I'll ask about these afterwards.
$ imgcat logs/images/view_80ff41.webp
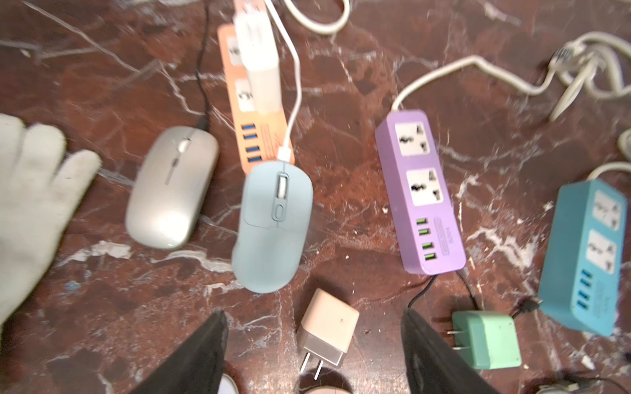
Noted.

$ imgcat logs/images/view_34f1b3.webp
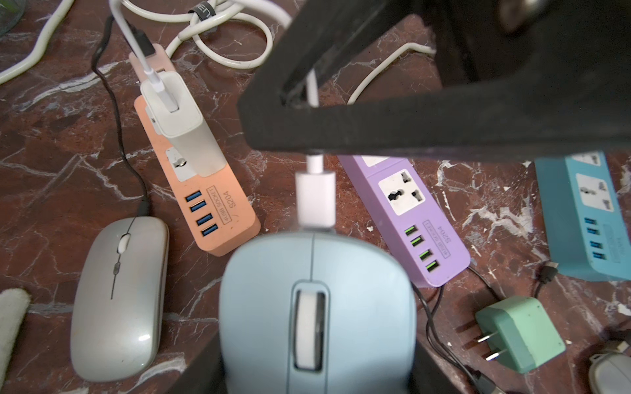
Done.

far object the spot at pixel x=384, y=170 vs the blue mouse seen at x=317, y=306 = spot at pixel x=384, y=170
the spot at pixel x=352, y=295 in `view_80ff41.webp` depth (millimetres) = 219
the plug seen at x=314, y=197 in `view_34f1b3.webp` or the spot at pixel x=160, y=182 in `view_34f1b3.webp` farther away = spot at pixel x=160, y=182 in `view_34f1b3.webp`
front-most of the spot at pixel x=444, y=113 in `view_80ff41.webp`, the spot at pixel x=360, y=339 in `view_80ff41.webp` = spot at pixel x=360, y=339 in `view_80ff41.webp`
